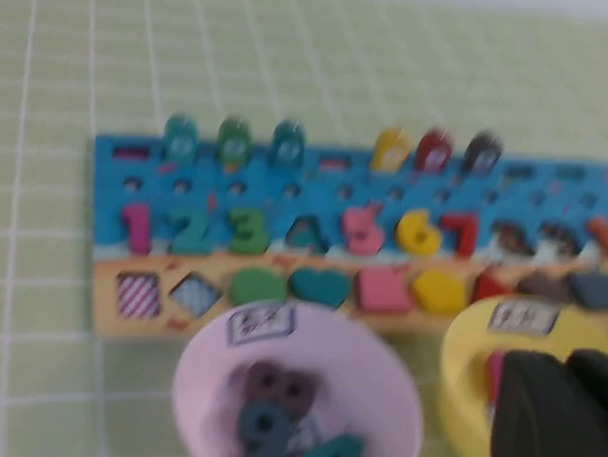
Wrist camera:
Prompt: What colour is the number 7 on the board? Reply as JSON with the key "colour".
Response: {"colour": "red"}

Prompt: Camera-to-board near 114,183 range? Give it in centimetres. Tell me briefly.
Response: Estimated at 49.7 centimeters.

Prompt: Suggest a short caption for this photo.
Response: Number and shape puzzle board

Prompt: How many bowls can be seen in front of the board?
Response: There are two bowls in front of the board.

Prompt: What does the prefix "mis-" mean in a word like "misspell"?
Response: The prefix "mis-" means wrongly or badly.

